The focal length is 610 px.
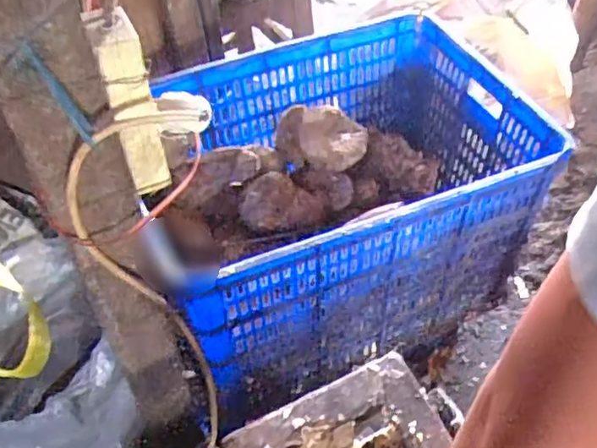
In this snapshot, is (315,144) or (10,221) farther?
(10,221)

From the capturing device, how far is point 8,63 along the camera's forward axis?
1.688ft

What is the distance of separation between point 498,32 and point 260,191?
54.8 centimetres

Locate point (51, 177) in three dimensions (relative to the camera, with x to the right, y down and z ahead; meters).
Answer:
(-0.231, -0.042, 0.599)

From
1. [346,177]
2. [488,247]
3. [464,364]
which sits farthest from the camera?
[464,364]

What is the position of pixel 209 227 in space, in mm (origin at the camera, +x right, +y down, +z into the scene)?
(-148, 7, 1044)

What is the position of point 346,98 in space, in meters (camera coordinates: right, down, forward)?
(0.091, -0.234, 1.159)

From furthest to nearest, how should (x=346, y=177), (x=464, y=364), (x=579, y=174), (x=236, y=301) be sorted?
(x=579, y=174) > (x=464, y=364) > (x=346, y=177) > (x=236, y=301)

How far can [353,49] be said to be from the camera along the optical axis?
3.600 ft

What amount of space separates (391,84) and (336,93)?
104 millimetres

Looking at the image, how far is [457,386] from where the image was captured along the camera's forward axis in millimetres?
1282

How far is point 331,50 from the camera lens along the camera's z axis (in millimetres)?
1081

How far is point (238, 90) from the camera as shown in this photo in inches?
40.69

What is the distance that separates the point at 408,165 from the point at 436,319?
30.1 cm

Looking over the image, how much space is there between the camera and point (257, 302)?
81.0 centimetres

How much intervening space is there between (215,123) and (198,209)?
14.7 centimetres

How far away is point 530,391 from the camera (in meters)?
0.282

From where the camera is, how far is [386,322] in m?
1.016

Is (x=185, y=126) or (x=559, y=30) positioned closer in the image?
(x=185, y=126)

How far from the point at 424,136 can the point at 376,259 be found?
42.1 cm

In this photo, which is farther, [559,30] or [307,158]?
[559,30]

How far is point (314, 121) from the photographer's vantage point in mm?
1044

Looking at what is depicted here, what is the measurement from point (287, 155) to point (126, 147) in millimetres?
448
